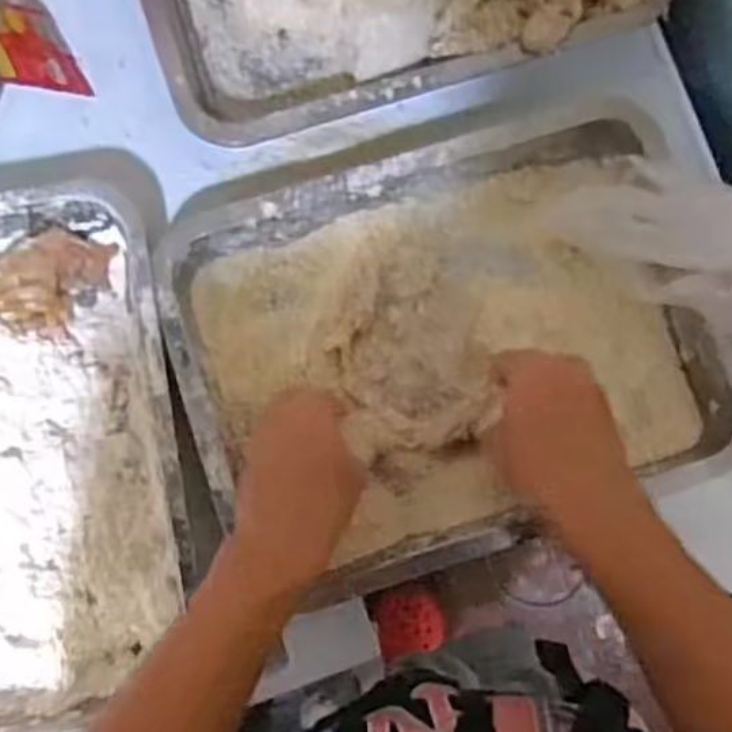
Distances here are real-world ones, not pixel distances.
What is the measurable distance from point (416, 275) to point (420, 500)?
0.154 meters

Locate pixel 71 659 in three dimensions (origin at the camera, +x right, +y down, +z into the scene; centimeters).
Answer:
(-19.3, 19.2, 57.0)

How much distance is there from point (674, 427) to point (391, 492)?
0.199 m

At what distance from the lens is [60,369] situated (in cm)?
59.4

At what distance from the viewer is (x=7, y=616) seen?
573 millimetres

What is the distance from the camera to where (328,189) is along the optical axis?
0.583 metres

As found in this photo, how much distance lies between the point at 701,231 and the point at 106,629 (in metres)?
0.456

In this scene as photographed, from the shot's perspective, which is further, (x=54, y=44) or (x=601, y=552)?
(x=54, y=44)

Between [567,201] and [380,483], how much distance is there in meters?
0.233

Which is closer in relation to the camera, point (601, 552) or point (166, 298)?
point (601, 552)

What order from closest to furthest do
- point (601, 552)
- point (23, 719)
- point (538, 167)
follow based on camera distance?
point (601, 552) < point (23, 719) < point (538, 167)

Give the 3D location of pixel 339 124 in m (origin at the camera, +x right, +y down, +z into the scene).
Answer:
(-0.019, -0.167, 0.622)

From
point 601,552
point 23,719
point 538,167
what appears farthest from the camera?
point 538,167

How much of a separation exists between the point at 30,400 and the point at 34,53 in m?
0.232

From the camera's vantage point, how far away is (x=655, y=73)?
631 mm

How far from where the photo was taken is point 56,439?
58.6 centimetres

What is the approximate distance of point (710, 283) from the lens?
54.8 cm

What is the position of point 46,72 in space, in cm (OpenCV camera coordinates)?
(-21.4, -19.6, 60.1)

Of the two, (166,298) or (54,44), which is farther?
(54,44)

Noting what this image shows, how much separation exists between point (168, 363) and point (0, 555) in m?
0.172

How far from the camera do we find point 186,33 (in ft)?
2.076

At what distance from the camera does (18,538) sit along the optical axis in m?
0.579

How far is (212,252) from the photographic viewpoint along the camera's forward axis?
59.5cm
